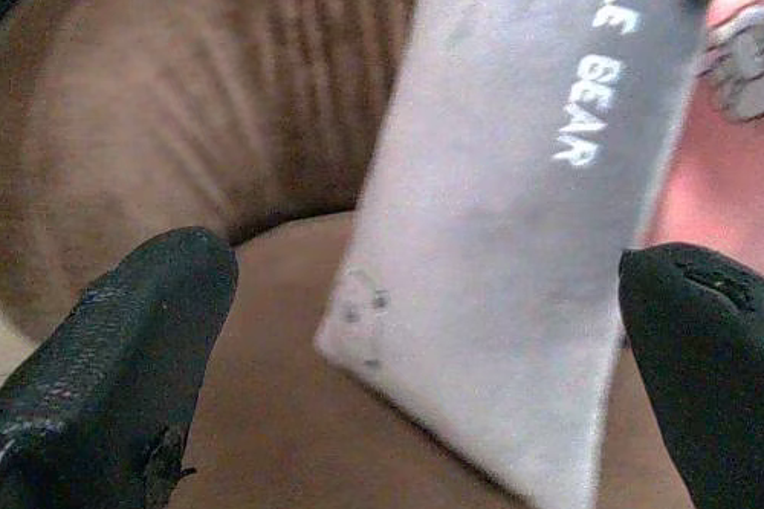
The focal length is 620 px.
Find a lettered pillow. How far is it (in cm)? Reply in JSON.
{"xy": [549, 216], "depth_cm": 41.0}
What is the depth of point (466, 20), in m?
0.45
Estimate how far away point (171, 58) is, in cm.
63.2
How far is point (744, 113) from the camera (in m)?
0.45
